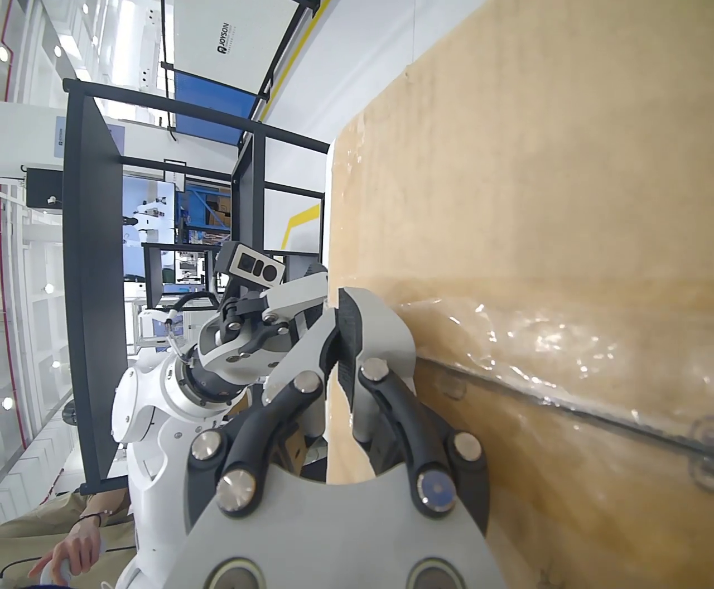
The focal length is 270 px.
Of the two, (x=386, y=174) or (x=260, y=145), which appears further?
(x=260, y=145)

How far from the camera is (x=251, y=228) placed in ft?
2.002

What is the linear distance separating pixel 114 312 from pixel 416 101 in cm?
82.8

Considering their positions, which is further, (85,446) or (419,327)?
(85,446)

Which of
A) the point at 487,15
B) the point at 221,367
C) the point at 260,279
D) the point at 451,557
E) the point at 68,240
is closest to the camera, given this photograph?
the point at 451,557

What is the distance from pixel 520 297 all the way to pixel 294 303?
0.142 meters

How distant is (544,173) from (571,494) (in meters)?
0.075

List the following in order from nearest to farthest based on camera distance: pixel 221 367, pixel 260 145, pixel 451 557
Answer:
pixel 451 557, pixel 221 367, pixel 260 145

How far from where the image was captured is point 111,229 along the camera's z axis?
621 millimetres

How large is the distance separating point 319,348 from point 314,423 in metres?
0.025

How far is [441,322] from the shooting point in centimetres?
8.9

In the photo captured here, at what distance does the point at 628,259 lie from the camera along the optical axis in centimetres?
4.8

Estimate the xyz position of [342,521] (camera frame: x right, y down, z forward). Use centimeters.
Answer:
(-0.1, 4.5, 5.4)

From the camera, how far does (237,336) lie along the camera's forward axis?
0.640 feet

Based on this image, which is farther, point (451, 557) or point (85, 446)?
point (85, 446)

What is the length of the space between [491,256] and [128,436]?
331mm

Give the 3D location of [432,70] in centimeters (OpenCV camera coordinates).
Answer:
(3.1, -8.4, 9.5)

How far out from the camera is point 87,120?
45.1cm

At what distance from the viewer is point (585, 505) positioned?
0.056 meters

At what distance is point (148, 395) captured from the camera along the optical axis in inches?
9.65

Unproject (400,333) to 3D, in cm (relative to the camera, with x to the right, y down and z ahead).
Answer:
(1.8, 1.4, 9.4)

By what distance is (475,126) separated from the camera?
0.078m

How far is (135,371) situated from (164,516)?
0.138m
